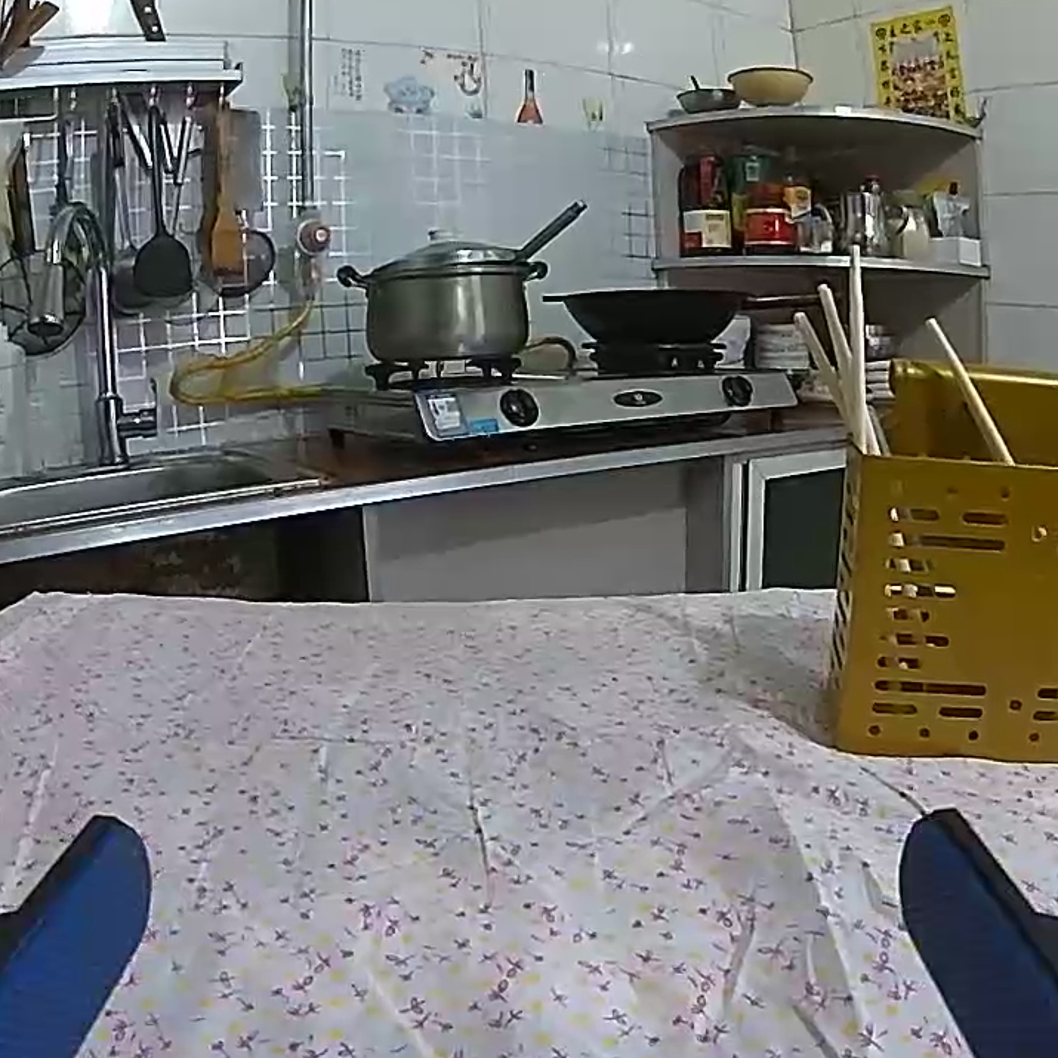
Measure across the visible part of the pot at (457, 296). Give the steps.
Physical size: about 17.7 cm
Opposite edges: (461, 241), (492, 358)
Size in pixels = sqrt((492 - 461)^2 + (358 - 241)^2) = 121 px
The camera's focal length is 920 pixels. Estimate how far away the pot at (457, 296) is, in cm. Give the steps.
Depth = focal length * physical size / size in pixels = 920 * 17.7 / 121 = 134.6 cm
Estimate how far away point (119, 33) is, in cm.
124.0
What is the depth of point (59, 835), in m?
0.311
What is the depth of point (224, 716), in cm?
42.2
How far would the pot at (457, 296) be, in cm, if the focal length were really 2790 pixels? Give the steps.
Depth = focal length * physical size / size in pixels = 2790 * 17.7 / 121 = 408.1 cm
